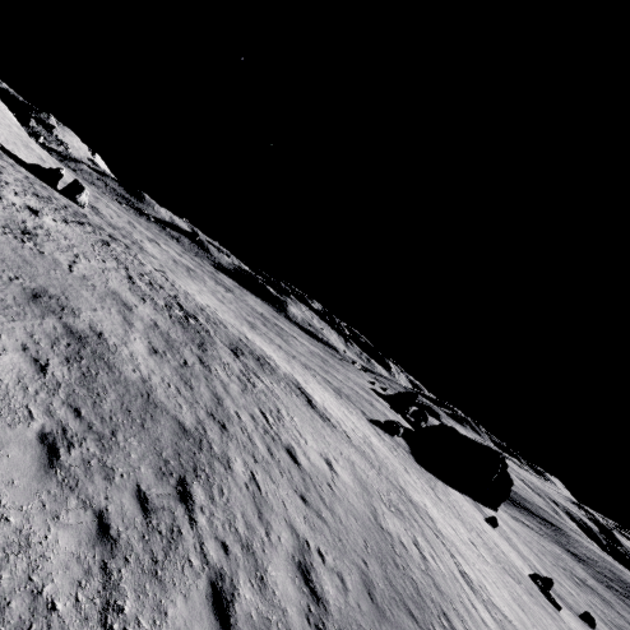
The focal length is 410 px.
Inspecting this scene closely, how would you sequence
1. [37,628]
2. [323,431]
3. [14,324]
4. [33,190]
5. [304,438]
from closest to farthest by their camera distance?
[37,628] → [14,324] → [304,438] → [323,431] → [33,190]

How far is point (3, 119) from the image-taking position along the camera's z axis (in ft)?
186

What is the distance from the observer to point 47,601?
5.25m

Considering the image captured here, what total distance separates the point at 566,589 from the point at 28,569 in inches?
2708

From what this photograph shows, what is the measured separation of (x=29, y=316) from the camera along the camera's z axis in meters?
9.74

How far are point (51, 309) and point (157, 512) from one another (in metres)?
6.57

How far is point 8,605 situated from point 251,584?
4.72 meters

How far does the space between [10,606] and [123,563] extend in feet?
6.04

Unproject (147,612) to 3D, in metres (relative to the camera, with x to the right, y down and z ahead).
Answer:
(-2.55, 4.46, 6.24)

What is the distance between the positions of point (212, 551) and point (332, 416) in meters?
20.4

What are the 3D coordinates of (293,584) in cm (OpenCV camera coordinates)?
(-53, 598, 950)

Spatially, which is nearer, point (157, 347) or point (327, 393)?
point (157, 347)

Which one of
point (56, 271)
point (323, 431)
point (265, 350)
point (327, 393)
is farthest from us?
point (327, 393)

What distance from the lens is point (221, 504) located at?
960 cm

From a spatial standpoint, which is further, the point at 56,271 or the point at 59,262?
the point at 59,262

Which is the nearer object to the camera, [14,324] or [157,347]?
[14,324]

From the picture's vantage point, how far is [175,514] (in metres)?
8.23

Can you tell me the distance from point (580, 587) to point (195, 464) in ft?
252

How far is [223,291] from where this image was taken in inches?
3028

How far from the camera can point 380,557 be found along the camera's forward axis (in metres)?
14.0

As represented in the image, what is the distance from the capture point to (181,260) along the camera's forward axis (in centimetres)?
7513

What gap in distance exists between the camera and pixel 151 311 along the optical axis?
17.9 meters

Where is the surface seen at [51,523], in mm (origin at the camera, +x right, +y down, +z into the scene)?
(-4015, 3150, 6088)
